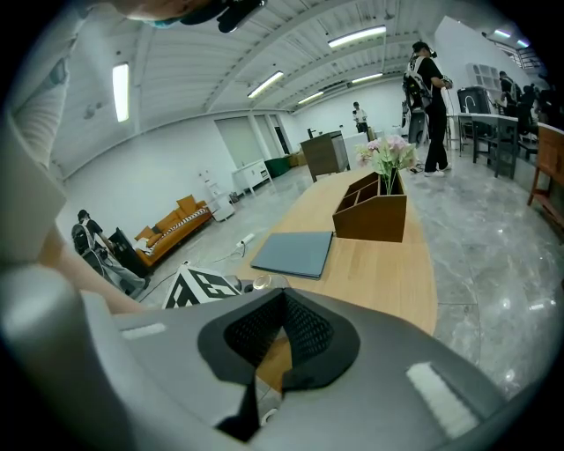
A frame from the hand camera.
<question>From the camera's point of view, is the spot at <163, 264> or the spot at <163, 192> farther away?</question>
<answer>the spot at <163, 192></answer>
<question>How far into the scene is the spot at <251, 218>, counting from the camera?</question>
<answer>around 6.6 ft</answer>
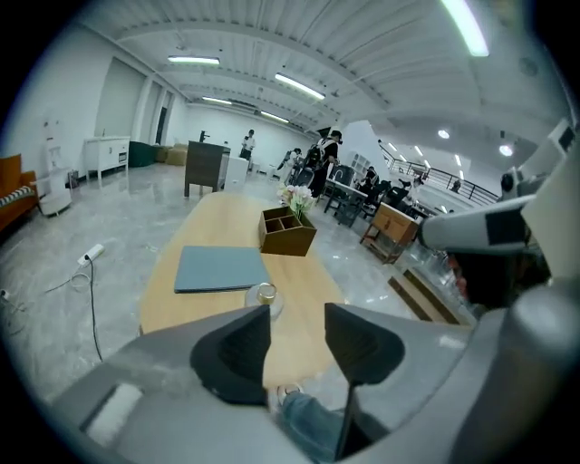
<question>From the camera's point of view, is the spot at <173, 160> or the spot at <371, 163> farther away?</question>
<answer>the spot at <371, 163></answer>
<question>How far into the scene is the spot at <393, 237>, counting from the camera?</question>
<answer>around 5.2 ft</answer>
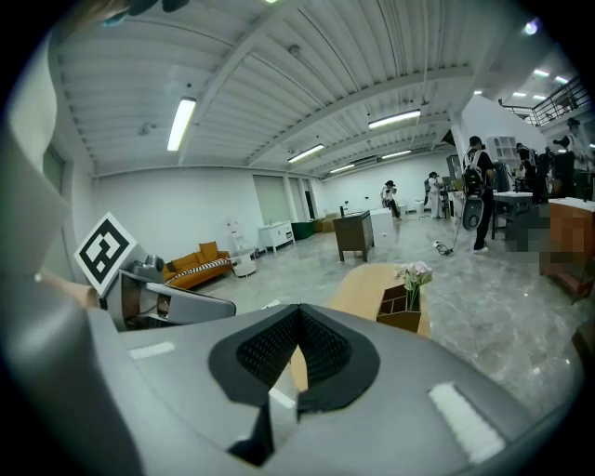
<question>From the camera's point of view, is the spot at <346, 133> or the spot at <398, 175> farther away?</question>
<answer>the spot at <398, 175></answer>
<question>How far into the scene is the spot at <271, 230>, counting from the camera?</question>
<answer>around 12.5 ft</answer>
